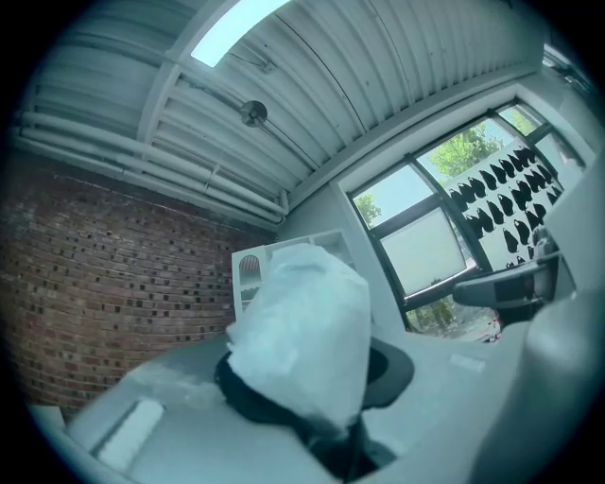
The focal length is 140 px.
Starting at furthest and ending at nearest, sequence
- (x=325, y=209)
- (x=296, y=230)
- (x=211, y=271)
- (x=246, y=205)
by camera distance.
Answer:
(x=296, y=230)
(x=325, y=209)
(x=246, y=205)
(x=211, y=271)

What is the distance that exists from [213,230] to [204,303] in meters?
0.738

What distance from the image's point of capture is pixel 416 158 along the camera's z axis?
1.271 meters

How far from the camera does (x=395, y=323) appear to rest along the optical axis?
0.961 metres

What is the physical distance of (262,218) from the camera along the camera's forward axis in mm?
1757

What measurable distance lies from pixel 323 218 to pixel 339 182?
0.479m

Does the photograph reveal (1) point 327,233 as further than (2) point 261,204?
No

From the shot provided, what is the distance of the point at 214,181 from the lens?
108.7 cm

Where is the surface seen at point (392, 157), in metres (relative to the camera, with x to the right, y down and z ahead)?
(0.999, -1.025, 1.350)

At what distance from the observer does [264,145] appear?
4.159 feet

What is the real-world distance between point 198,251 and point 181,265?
0.207 meters

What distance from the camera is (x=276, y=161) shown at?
1.465 metres

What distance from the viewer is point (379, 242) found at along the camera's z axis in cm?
146.0

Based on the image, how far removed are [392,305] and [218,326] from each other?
4.687ft

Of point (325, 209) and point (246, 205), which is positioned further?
point (325, 209)

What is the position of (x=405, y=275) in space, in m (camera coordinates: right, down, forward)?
(1.050, 0.317, 1.331)

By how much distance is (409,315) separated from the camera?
3.767 ft
